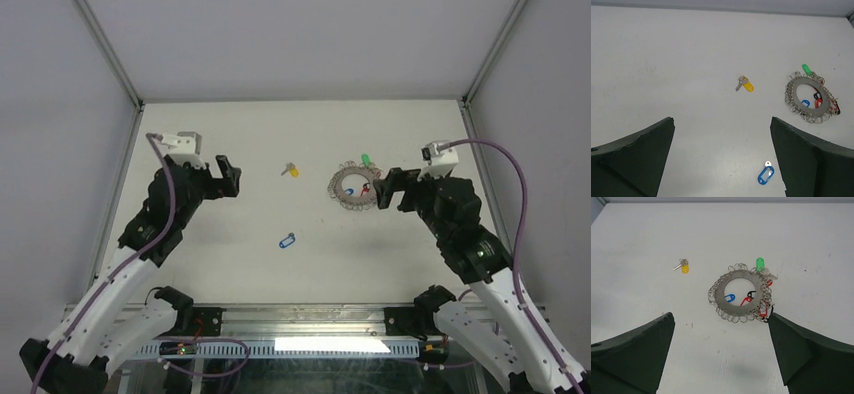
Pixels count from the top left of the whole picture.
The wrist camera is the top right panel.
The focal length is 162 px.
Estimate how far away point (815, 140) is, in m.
0.090
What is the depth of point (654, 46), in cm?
44.5
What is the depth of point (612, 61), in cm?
40.1
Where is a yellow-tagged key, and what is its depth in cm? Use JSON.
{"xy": [746, 85], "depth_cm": 45.7}
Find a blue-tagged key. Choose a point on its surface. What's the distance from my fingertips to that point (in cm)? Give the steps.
Where the fingertips would meet: pixel (722, 119), depth ≈ 14.9 cm
Blue-tagged key: pixel (766, 176), depth ≈ 37.0 cm
Ahead = object depth - fingertip depth = 37.0 - 14.9 = 22.1 cm
Right of the fingertips ≈ 10.1 cm
Down from the fingertips ≈ 15.8 cm
Straight-line distance = √(ahead² + right² + down²) = √(22.1² + 10.1² + 15.8²) = 29.0 cm
